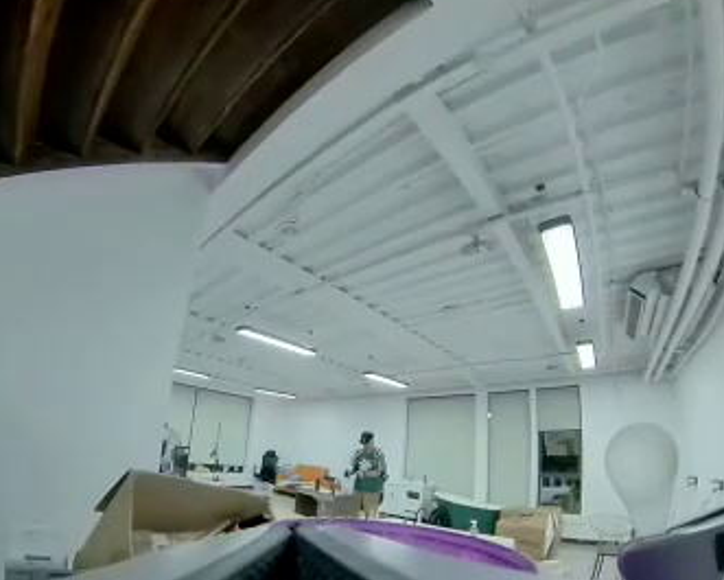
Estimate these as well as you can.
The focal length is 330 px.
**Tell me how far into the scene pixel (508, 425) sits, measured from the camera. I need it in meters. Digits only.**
4.85

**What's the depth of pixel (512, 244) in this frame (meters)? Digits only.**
2.20

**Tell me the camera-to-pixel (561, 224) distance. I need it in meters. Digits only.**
1.81

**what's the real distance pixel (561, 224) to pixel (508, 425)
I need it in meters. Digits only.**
4.07

